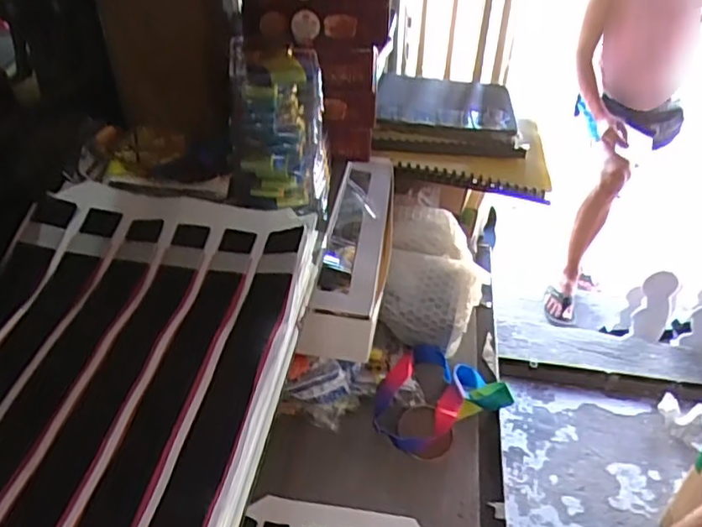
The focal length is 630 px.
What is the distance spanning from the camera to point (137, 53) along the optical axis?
54.7cm

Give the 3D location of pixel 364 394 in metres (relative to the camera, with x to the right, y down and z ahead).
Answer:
(0.015, 0.151, 0.724)

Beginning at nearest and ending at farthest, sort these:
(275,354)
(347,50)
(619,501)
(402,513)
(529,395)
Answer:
(275,354) < (347,50) < (402,513) < (619,501) < (529,395)

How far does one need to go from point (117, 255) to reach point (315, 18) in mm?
267

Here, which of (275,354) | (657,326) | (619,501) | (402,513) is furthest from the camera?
(657,326)

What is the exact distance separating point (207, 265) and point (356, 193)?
0.354 metres

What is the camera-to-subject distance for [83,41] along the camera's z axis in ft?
1.814

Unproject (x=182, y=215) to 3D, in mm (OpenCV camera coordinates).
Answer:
(-126, -36, 472)

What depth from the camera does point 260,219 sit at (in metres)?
0.475

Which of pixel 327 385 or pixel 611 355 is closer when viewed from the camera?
pixel 327 385

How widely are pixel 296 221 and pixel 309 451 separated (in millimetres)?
300

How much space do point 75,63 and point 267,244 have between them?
267 millimetres

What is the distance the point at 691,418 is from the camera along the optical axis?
1677mm

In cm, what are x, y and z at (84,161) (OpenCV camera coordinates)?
(-22.3, -8.5, 52.7)

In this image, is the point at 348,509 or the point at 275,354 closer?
the point at 275,354

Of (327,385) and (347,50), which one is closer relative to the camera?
(347,50)

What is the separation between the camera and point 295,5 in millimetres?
548

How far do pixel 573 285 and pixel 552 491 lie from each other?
92.5cm

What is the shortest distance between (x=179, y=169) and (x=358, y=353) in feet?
0.858

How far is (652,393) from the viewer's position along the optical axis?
5.731 ft

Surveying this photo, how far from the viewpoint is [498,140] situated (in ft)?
2.972

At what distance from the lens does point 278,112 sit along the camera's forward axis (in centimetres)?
49.3

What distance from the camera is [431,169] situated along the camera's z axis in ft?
2.862
